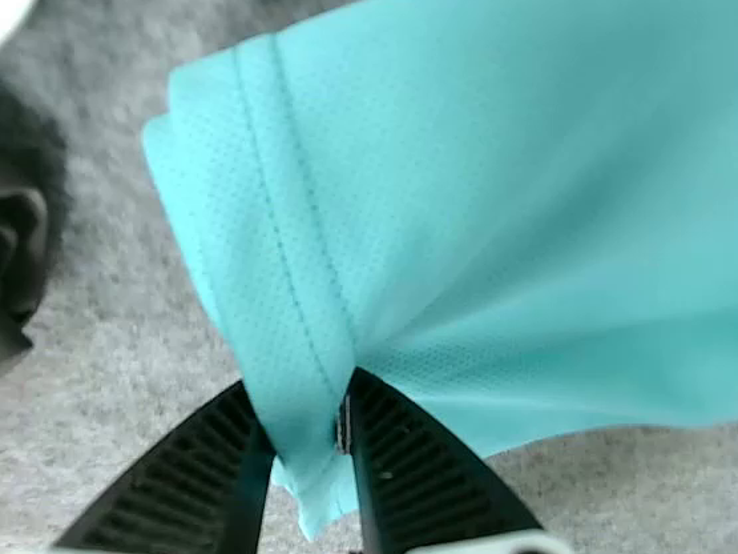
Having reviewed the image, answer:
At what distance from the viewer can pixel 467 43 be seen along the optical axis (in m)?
0.11

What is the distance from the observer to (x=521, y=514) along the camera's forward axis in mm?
86

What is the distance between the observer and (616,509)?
26.4 centimetres

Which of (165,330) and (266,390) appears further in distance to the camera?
(165,330)

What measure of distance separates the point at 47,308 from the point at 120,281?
0.071ft

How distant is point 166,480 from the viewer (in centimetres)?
9.2

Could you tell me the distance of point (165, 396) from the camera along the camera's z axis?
0.18 metres

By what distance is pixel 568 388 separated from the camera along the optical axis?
0.580 ft

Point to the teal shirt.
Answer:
(524, 205)

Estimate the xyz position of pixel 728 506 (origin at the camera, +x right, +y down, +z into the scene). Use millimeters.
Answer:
(158, 101, 276)

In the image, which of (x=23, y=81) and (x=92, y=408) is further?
(x=92, y=408)

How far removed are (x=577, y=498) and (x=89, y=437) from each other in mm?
190

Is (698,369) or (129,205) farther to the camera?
(698,369)

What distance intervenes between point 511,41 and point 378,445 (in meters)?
0.07

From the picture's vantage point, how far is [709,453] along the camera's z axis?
0.24 m

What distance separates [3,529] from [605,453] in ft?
0.75

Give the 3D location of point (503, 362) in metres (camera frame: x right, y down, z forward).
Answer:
(0.036, 0.023, 0.166)

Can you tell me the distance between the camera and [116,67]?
0.12 metres
